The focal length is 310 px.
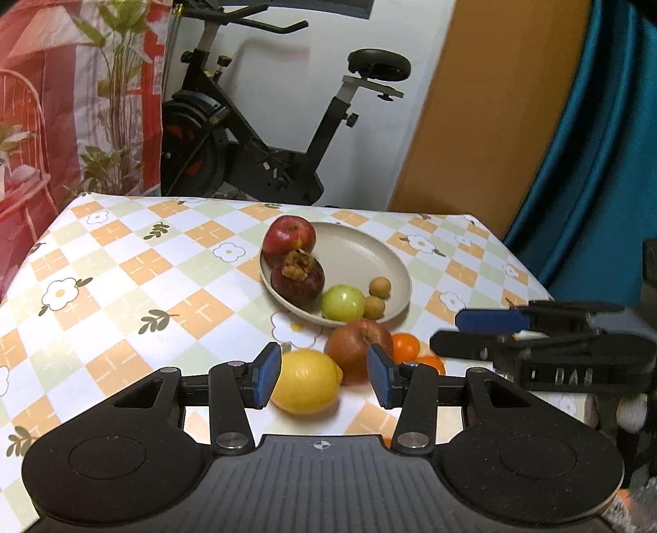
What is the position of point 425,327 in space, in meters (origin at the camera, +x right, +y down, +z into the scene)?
(0.115, 0.060, 0.337)

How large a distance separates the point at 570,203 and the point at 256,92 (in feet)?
3.95

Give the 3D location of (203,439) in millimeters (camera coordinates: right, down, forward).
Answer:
(-91, 122, 192)

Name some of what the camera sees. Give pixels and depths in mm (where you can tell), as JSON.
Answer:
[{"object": "teal curtain", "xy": [596, 143]}, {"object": "mangosteen", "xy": [298, 279], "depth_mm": 284}, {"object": "beige plate", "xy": [361, 250], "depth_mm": 412}, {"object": "green fruit", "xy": [343, 302], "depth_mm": 288}, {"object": "red apple", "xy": [288, 238], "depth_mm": 324}, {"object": "exercise bike", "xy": [255, 135]}]

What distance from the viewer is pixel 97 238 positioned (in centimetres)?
33.0

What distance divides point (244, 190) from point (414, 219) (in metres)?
0.77

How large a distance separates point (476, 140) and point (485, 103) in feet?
0.28

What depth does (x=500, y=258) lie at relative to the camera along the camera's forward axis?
514 mm

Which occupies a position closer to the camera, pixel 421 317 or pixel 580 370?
pixel 580 370

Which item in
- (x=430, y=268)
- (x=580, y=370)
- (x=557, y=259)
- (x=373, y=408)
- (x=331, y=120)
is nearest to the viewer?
(x=580, y=370)

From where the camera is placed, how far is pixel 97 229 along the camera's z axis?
343 millimetres

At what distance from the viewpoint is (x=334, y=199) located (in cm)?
129.8

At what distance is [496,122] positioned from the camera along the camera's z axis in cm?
50.1

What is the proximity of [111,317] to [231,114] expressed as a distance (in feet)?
2.92

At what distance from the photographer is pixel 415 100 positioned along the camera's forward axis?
974mm

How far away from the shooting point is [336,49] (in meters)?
0.95

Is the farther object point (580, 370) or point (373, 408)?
point (373, 408)

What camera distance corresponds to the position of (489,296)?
41.1cm
